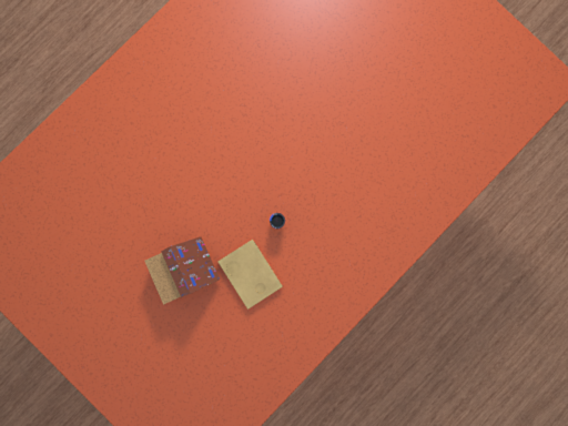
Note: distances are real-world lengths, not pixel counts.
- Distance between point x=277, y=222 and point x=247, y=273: 14 cm
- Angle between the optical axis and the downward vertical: 4°
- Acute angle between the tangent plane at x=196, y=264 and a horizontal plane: 58°
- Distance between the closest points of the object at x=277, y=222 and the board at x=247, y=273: 5 cm
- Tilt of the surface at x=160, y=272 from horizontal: 0°
